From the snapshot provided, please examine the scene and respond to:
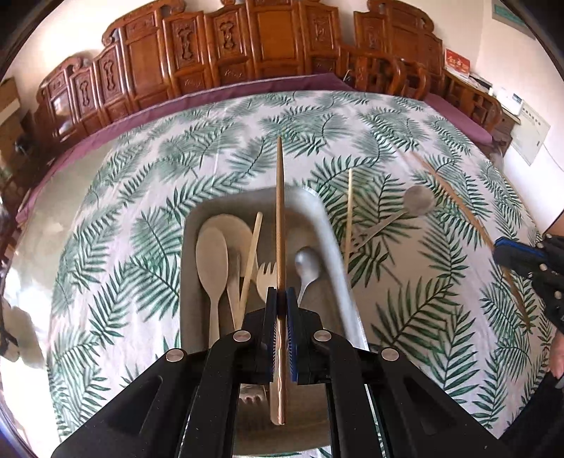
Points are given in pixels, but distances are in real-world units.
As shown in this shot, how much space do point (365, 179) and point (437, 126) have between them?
0.385 m

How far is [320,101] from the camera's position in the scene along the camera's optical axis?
1.417 ft

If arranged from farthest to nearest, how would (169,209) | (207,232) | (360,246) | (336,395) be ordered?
(169,209) > (360,246) > (207,232) > (336,395)

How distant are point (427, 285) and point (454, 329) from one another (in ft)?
0.199

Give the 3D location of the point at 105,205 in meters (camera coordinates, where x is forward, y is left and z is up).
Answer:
(0.278, 0.301, 0.058)

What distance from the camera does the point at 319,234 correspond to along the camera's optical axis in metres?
0.204

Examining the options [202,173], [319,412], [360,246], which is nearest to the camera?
[319,412]

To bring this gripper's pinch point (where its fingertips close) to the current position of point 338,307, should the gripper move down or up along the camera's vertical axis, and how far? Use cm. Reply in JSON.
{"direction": "down", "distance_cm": 2.4}

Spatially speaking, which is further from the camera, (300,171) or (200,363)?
(300,171)

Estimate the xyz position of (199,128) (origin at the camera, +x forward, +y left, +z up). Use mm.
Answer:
(380, 168, 228)

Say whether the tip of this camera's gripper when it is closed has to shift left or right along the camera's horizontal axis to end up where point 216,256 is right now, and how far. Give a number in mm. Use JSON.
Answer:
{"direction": "left", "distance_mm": 58}

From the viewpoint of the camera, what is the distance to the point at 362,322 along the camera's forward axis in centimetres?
17.7

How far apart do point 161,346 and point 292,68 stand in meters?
1.230

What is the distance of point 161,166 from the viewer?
0.319 metres

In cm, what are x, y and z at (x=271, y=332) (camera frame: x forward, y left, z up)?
(8.3, 0.4, -3.8)

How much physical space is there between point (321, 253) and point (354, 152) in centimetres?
20.0

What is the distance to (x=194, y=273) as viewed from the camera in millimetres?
177

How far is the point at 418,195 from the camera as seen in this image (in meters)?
0.242

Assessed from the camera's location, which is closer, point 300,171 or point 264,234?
point 264,234

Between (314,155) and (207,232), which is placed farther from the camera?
(314,155)

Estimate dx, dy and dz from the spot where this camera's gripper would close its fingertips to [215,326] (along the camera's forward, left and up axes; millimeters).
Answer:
(34, 55, -38)

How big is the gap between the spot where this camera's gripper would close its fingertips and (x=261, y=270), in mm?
63

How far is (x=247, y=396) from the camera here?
0.439 ft

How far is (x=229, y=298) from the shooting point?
0.182 meters

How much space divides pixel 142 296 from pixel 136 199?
0.544 ft

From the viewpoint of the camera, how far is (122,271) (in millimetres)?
211

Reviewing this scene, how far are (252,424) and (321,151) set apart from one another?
0.351 metres
